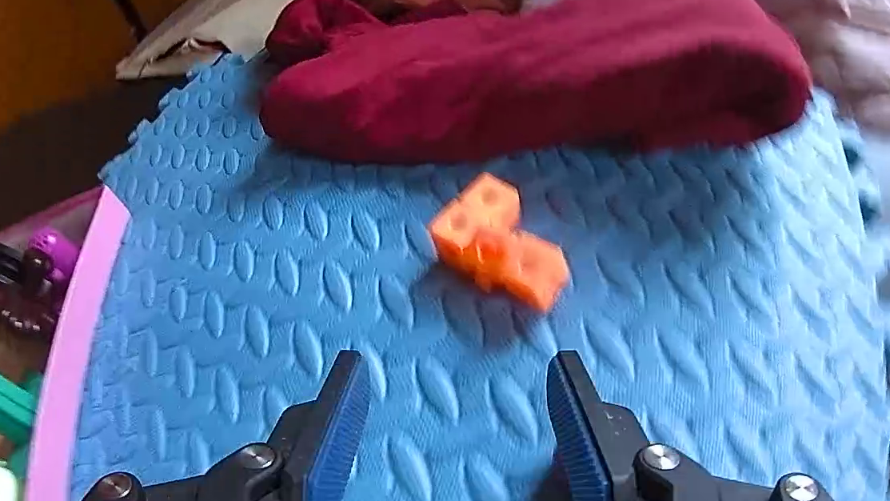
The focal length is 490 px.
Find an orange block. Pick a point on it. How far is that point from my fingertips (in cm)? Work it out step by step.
Where the fingertips would meet: pixel (460, 366), depth ≈ 12.9 cm
Orange block: pixel (500, 250), depth ≈ 20.2 cm
Forward = object depth − fingertip depth = 20.2 − 12.9 = 7.3 cm
Right of the fingertips ≈ 1.7 cm
Down from the fingertips ≈ -2.9 cm
Total distance = √(forward² + right² + down²) = √(7.3² + 1.7² + (-2.9)²) = 8.0 cm
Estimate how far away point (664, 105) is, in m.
0.215
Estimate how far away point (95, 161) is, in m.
0.399
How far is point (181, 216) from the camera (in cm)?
28.9
